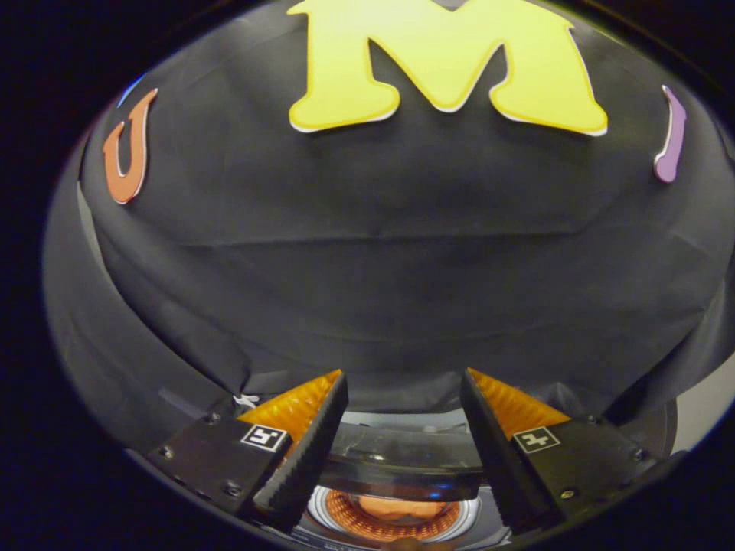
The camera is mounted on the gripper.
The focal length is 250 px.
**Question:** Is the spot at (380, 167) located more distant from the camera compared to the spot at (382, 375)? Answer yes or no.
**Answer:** no

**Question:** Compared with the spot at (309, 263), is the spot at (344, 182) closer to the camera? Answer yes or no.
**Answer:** yes

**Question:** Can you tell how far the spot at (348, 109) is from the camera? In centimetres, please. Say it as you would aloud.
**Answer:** twenty centimetres

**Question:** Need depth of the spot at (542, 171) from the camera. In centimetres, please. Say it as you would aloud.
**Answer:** twenty-one centimetres

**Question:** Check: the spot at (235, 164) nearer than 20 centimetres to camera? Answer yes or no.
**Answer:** no

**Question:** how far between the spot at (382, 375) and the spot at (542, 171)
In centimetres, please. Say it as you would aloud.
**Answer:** seventy-five centimetres

